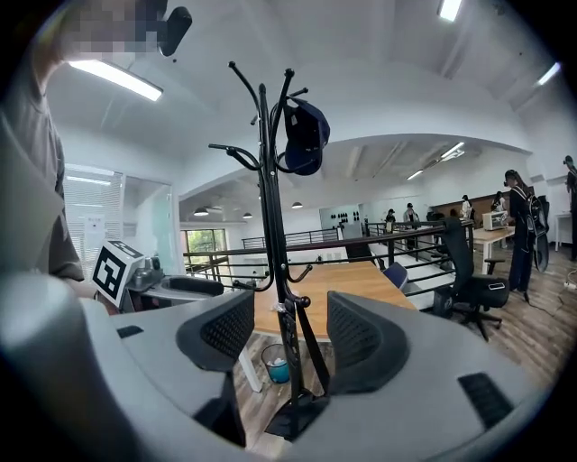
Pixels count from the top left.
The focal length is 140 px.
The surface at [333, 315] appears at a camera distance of 3.3 inches.
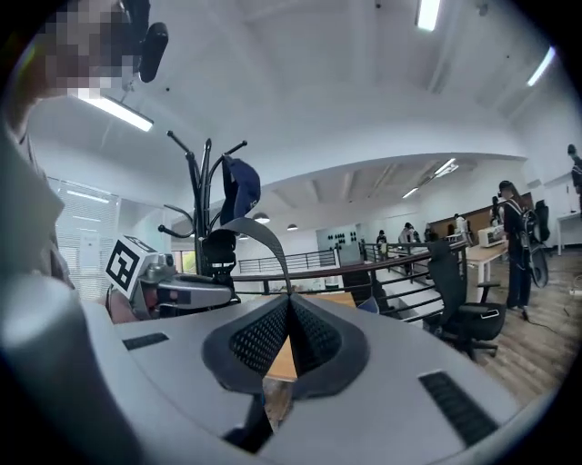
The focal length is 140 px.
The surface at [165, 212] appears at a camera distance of 85.4 inches.
